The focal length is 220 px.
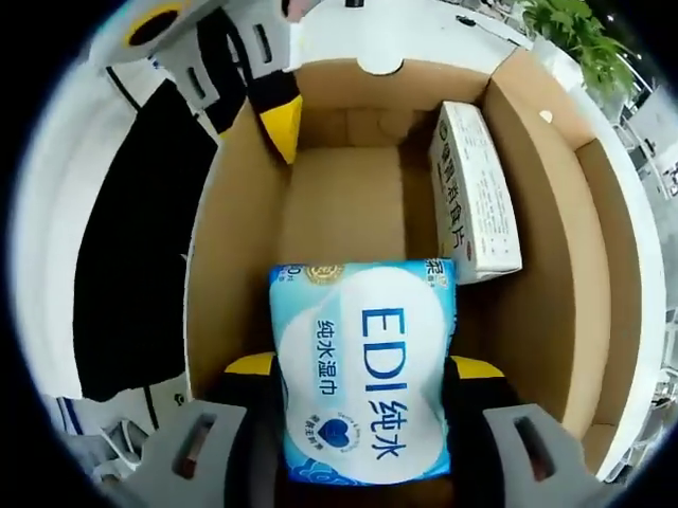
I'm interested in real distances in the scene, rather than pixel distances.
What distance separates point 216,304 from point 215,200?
0.146ft

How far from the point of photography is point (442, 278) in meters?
0.095

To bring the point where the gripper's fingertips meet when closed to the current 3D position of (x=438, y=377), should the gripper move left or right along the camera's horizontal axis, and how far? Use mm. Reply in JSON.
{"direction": "right", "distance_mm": 25}

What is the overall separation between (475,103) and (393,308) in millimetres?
150

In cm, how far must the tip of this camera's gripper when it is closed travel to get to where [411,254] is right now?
7.0

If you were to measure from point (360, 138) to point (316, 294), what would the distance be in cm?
13.5

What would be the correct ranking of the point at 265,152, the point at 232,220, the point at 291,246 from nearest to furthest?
the point at 232,220, the point at 265,152, the point at 291,246

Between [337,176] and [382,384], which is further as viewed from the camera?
[337,176]

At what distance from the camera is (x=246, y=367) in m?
0.080

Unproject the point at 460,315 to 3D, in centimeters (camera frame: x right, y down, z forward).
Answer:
(7.2, 3.9, 13.9)

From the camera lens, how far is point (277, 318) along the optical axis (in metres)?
0.094

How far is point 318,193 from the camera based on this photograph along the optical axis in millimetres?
168

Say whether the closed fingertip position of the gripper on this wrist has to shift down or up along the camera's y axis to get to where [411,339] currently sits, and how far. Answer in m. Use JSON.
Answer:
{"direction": "up", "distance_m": 0.022}

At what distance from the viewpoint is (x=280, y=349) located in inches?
3.49

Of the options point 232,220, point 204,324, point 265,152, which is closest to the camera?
point 204,324

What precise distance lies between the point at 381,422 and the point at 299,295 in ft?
0.224

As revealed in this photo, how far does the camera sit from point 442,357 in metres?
0.086

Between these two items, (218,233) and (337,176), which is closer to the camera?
(218,233)

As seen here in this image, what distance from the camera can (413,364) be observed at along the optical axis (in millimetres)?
85

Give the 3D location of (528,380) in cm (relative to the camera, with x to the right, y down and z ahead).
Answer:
(8.8, 6.2, 7.5)

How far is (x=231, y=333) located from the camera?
91mm

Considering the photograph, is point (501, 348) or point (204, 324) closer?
point (204, 324)

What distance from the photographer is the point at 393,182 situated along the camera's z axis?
16.9 cm

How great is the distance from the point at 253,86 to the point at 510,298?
0.609 feet

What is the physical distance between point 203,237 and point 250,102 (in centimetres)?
8.3

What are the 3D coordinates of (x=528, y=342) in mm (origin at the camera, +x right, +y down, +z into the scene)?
(88, 43, 83)

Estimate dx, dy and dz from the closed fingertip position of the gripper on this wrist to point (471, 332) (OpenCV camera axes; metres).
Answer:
(0.069, -0.004, 0.006)
